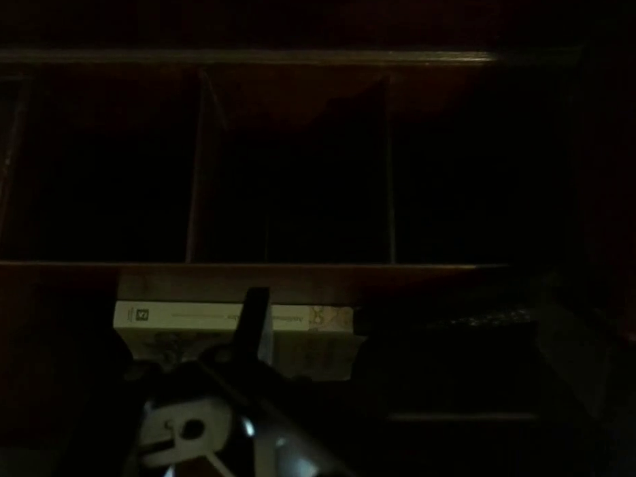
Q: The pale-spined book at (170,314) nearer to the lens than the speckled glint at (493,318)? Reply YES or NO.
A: NO
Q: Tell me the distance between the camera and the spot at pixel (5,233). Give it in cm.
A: around 30.1cm
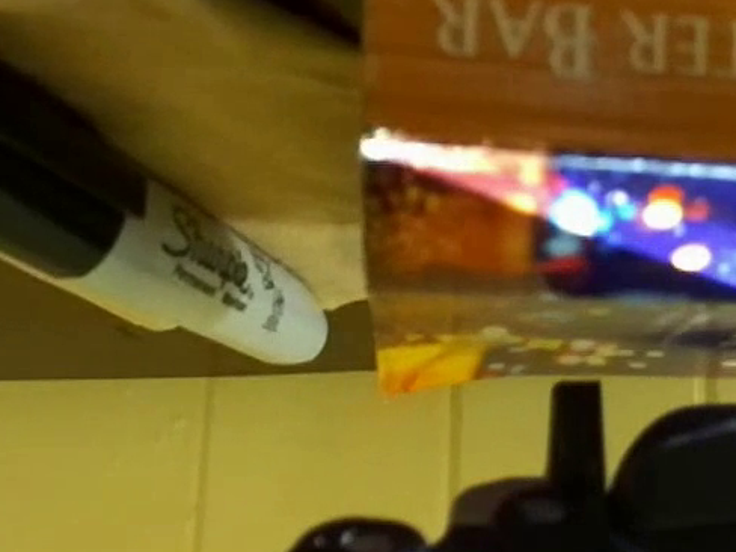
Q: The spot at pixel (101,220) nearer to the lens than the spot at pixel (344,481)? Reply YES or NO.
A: YES
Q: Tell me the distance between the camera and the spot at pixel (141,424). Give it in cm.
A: around 38.6cm
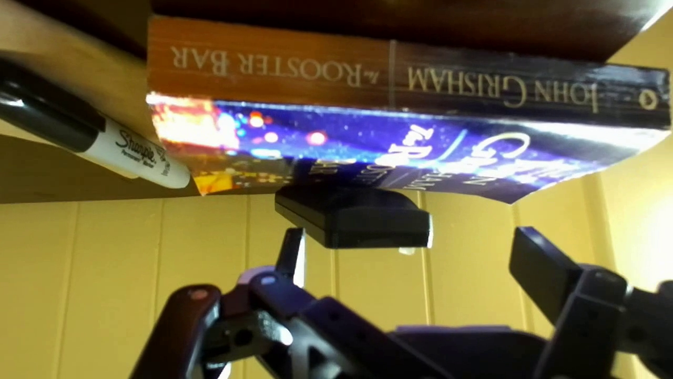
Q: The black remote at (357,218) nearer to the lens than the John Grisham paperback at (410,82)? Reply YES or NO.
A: NO
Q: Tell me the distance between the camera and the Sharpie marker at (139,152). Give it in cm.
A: around 20.1cm
